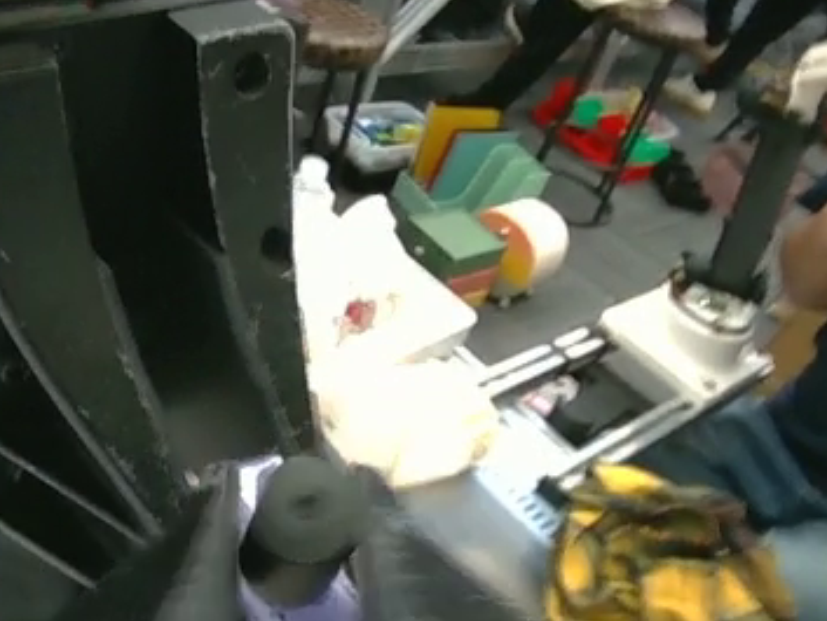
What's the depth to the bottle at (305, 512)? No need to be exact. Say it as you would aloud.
One hundred twenty-five millimetres

